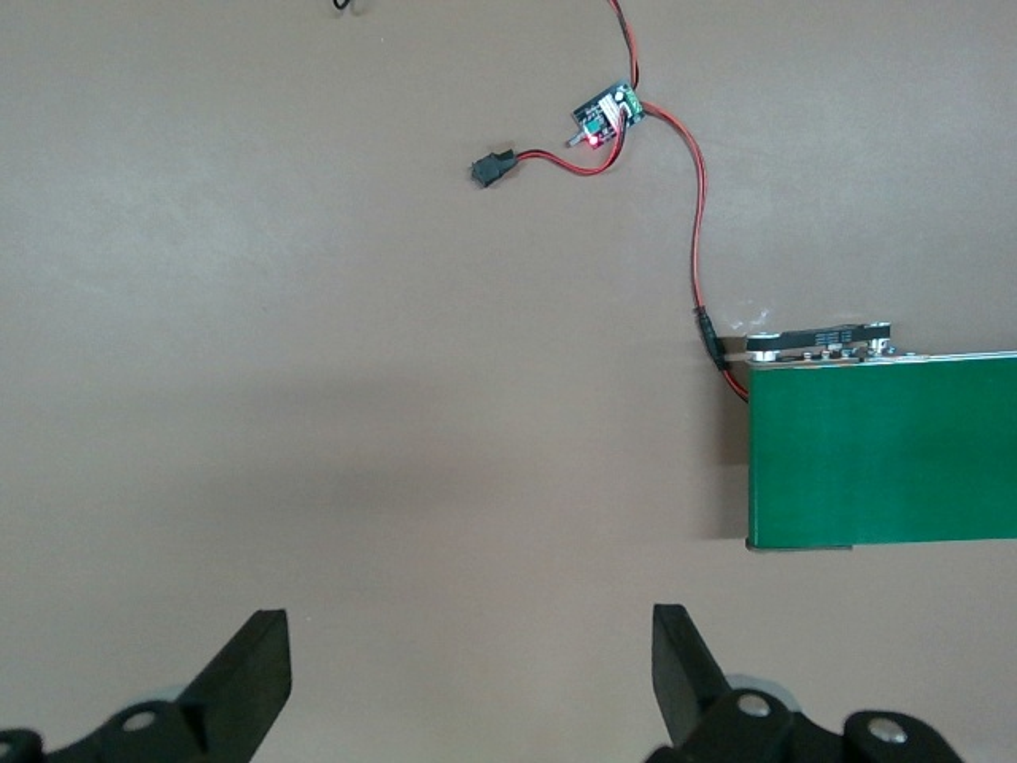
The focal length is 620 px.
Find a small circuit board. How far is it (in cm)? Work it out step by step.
Position in the image: (598, 118)
Edge pixels: (569, 140), (637, 95)
Size in the image = √((637 − 569)² + (140 − 95)²) = 82 px
Real size ≈ 6.4 cm
Distance = focal length × real size / size in the image = 620 × 6.4 / 82 = 48.4 cm
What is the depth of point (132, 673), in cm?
64.4
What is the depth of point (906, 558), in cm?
56.9
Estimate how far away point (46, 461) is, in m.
0.605
